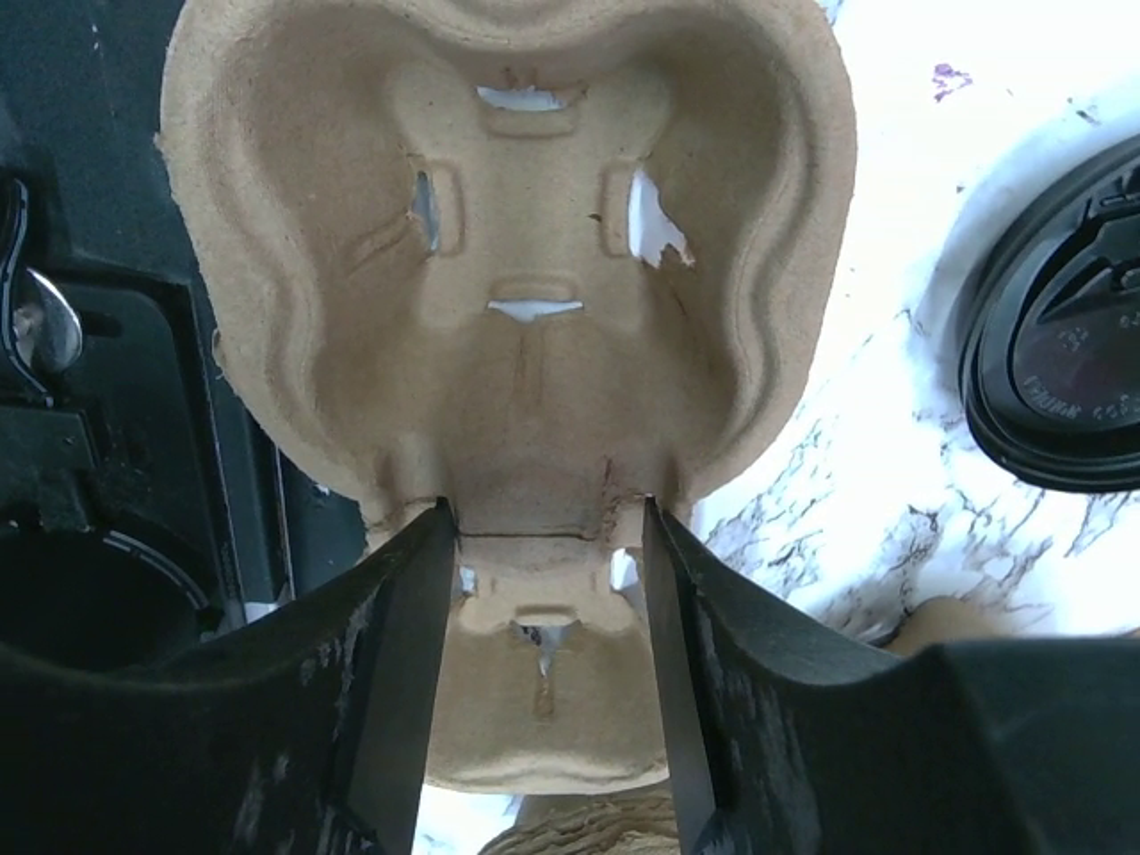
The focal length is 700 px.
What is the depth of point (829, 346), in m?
0.172
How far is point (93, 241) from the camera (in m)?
0.155
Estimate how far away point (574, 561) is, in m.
0.147
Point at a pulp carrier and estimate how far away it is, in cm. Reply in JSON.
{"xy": [519, 234], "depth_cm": 14.0}
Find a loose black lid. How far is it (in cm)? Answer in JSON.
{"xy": [1069, 341], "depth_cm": 16.3}
